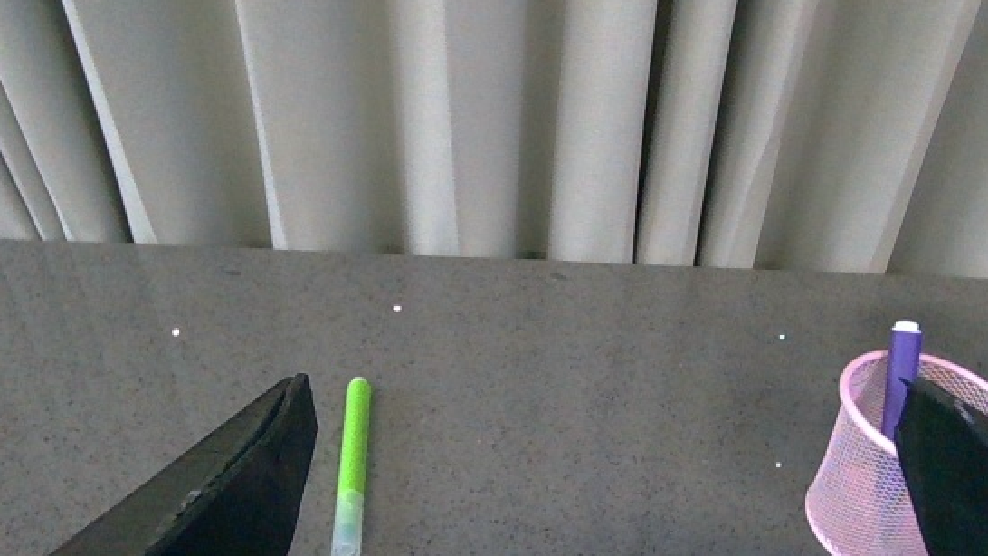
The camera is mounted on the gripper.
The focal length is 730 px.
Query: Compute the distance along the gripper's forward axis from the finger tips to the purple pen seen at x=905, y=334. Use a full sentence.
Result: Moving straight along its axis, the tool tip reaches the level of the purple pen seen at x=905, y=334 after 242 mm.
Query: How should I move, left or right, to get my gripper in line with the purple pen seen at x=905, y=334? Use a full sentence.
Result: The purple pen seen at x=905, y=334 is positioned to the gripper's right.
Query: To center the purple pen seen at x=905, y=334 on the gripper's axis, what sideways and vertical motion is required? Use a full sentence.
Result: To line the gripper up with the purple pen seen at x=905, y=334 in its own frame, it should move 196 mm right and 166 mm down.
